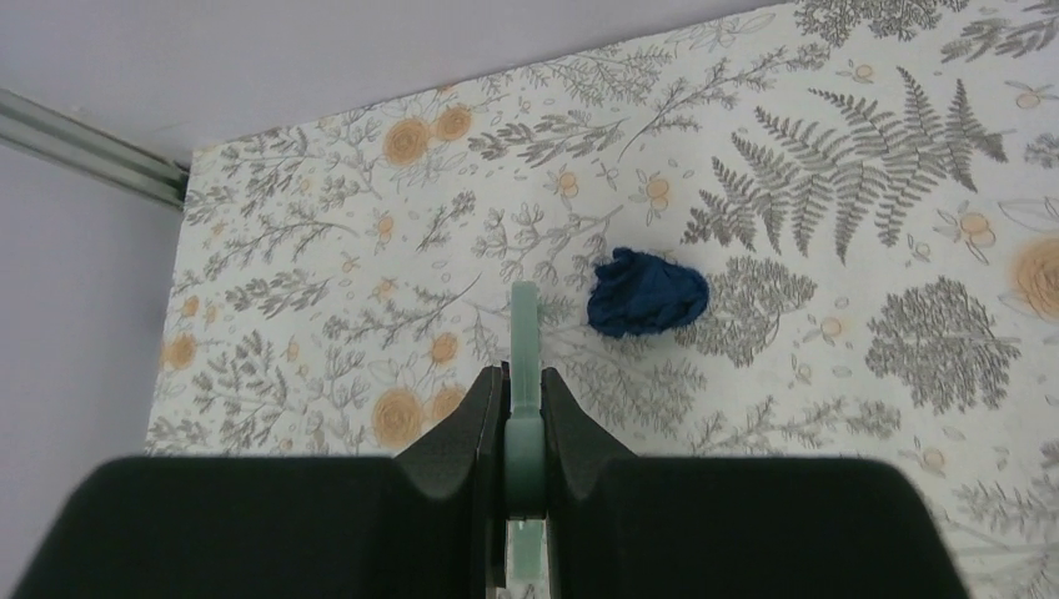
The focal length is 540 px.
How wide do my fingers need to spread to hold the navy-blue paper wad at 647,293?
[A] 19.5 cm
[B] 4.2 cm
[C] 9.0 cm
B
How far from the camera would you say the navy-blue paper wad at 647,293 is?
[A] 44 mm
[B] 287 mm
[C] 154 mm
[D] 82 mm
B
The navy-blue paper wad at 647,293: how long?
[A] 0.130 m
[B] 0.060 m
B
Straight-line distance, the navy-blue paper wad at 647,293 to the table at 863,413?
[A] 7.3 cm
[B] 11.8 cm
B
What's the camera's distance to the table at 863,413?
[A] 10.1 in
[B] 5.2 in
A
